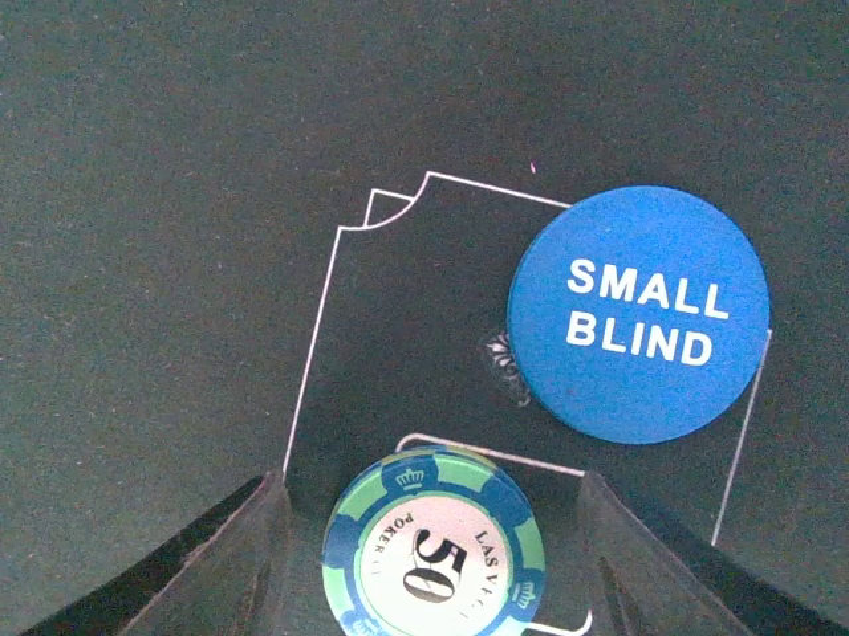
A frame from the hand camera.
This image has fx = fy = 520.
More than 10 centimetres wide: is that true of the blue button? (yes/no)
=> no
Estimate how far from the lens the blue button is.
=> 9.5 centimetres
